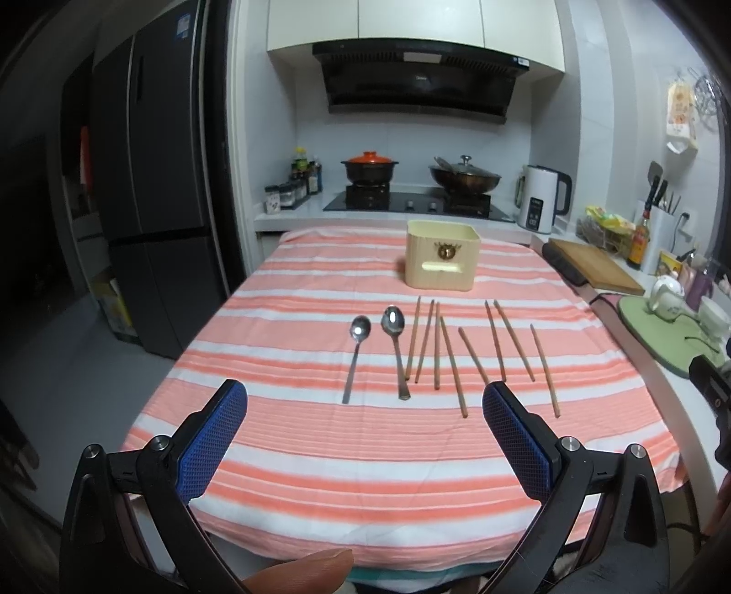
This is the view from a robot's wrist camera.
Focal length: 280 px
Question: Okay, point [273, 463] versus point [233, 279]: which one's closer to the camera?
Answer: Of point [273, 463] and point [233, 279], the shallower in depth is point [273, 463].

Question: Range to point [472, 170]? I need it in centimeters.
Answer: The image puts point [472, 170] at a depth of 98.5 cm.

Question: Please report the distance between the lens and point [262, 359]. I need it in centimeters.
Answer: In camera coordinates, point [262, 359] has a depth of 42.7 cm.

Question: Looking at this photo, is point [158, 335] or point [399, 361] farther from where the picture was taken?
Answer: Ranking point [158, 335] and point [399, 361] by depth, the farther comes out as point [158, 335].

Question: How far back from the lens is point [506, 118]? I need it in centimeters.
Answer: Point [506, 118] sits 109.2 cm from the camera.

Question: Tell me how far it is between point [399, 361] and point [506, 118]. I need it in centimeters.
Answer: Going straight from point [399, 361] to point [506, 118] covers 141.6 cm.

